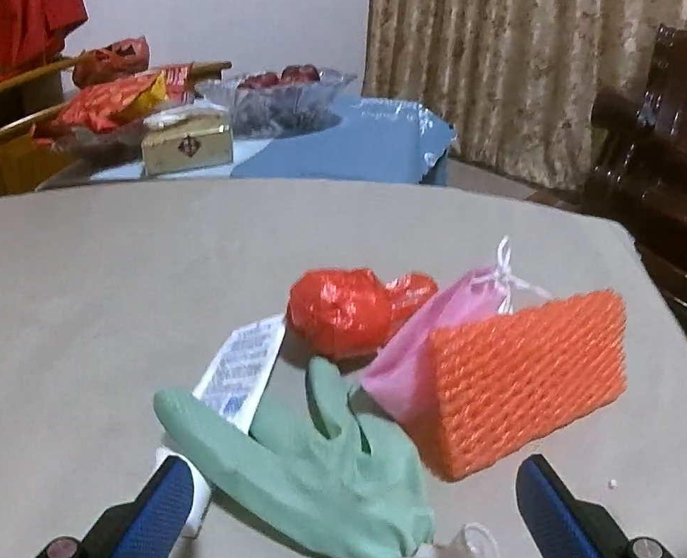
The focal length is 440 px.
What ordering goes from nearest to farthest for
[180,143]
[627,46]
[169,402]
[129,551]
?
[129,551] < [169,402] < [180,143] < [627,46]

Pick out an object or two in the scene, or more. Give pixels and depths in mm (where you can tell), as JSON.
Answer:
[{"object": "mint-green glove", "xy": [325, 484], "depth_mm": 152}, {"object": "orange foam net sleeve", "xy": [529, 378]}, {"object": "crumpled red plastic wad", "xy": [342, 311], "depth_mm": 221}, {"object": "printed white packet", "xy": [240, 371], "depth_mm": 223}, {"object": "pink drawstring pouch", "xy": [423, 343], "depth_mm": 189}]

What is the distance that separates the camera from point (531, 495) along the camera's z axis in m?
0.090

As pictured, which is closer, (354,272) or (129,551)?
(129,551)

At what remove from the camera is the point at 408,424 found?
0.637 feet

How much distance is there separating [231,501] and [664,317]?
1.155ft

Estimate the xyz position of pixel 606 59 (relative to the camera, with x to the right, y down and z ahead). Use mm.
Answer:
(1164, -1062, 1541)

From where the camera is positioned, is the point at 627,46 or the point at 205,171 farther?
the point at 627,46

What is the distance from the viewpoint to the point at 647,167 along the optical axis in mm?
1359

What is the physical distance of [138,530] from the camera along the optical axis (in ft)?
0.243

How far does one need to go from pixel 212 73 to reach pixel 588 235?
4.305 feet

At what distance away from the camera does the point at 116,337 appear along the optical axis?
26.6 centimetres

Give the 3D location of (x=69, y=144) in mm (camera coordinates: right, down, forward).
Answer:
(-384, -206, 507)

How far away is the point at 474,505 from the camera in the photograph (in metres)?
0.170

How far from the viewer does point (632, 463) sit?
0.181 meters

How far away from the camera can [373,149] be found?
0.614 m

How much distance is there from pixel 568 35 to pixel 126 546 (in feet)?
7.403

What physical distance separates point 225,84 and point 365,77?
78.69 inches
